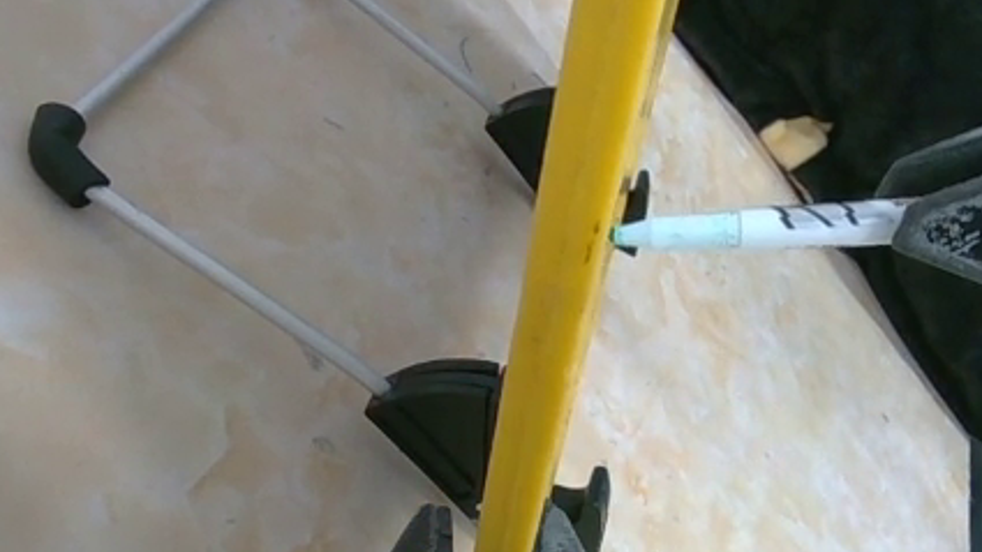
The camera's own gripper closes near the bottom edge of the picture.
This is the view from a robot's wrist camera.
Is the white marker on the left or right of the gripper as seen in the photo?
Answer:
I'd say right.
how far do I still have to push forward to be even with the white marker
Answer:
Looks like 3.7 inches.
